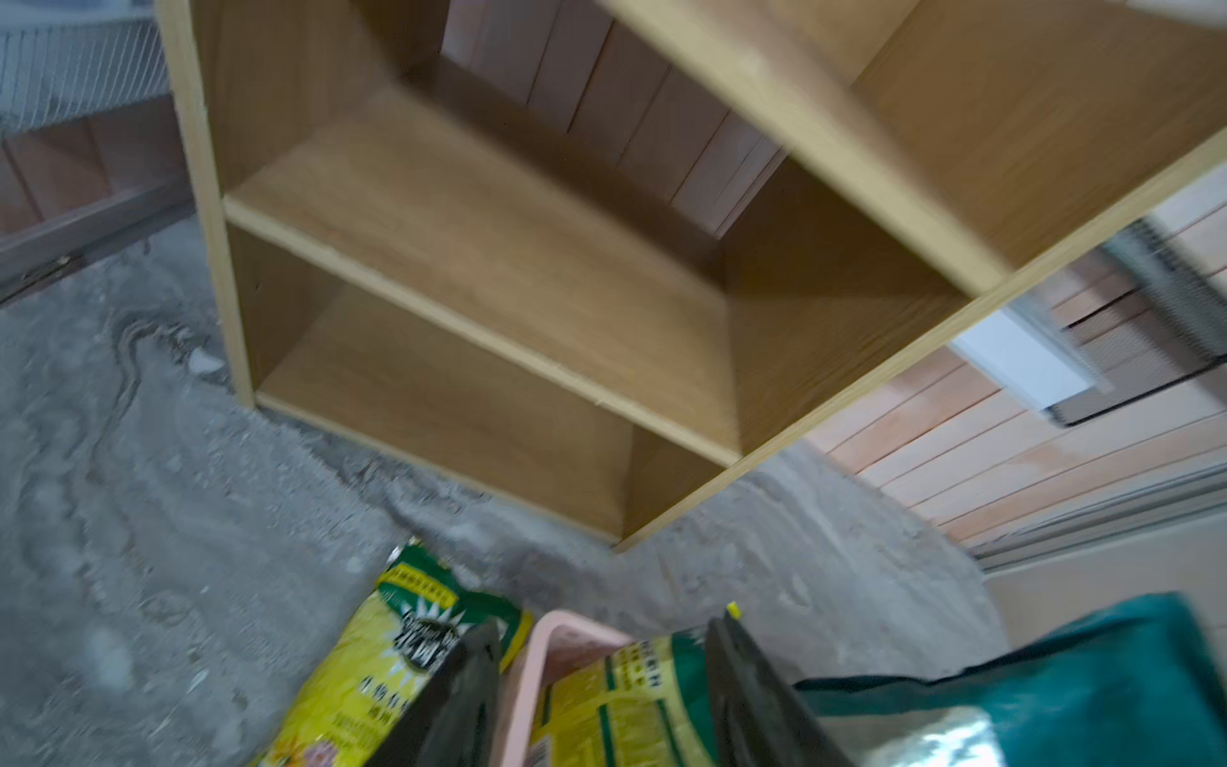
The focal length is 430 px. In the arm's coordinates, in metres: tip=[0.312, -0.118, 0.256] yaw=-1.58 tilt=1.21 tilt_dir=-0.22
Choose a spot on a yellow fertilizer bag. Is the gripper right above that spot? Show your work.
Yellow fertilizer bag: pixel (411, 621)
Going straight down, the gripper lands at: (410, 719)
Gap right in the picture ≈ -0.015 m
Gap up in the picture ≈ 0.046 m
Picture right, in the arm's axes = (cos(yaw), sin(yaw)) = (cos(-1.58), sin(-1.58)) = (-0.009, -1.000)
Picture up, in the arm's axes = (-sin(yaw), cos(yaw)) = (1.000, -0.009)
Move = gap right × picture right + gap up × picture up = -0.015 × (-0.009, -1.000) + 0.046 × (1.000, -0.009) = (0.046, 0.015) m
Target = tip + move = (0.312, -0.118) + (0.046, 0.015) = (0.358, -0.103) m
Distance to move = √(0.046² + 0.015²) = 0.048 m
Lined up (within 0.02 m)? 0.048 ≥ 0.02, so no
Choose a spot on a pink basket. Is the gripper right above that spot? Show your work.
Pink basket: pixel (569, 640)
Going straight down, the gripper lands at: (410, 719)
Gap right in the picture ≈ 0.078 m
Gap up in the picture ≈ 0.037 m
Picture right, in the arm's axes = (cos(yaw), sin(yaw)) = (cos(-1.58), sin(-1.58)) = (-0.009, -1.000)
Picture up, in the arm's axes = (-sin(yaw), cos(yaw)) = (1.000, -0.009)
Move = gap right × picture right + gap up × picture up = 0.078 × (-0.009, -1.000) + 0.037 × (1.000, -0.009) = (0.036, -0.078) m
Target = tip + move = (0.312, -0.118) + (0.036, -0.078) = (0.348, -0.196) m
Distance to move = √(0.036² + (-0.078)²) = 0.086 m
Lined up (within 0.02 m)? 0.086 ≥ 0.02, so no
